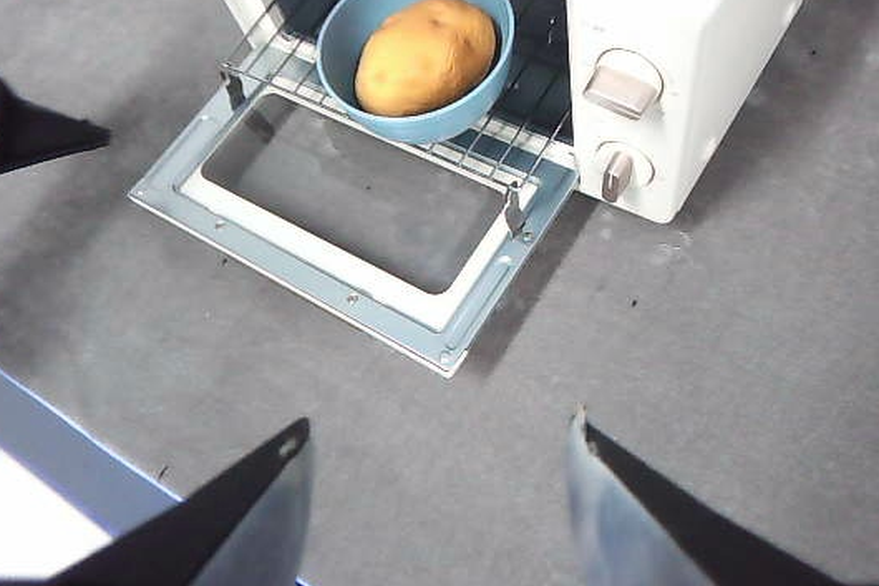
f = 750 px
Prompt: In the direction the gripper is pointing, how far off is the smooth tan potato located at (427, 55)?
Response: 33.6 centimetres

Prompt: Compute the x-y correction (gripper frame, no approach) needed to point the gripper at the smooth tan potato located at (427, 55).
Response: 0.7 centimetres left, 4.4 centimetres up

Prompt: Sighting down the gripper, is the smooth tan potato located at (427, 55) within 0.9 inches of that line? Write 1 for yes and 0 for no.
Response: 0

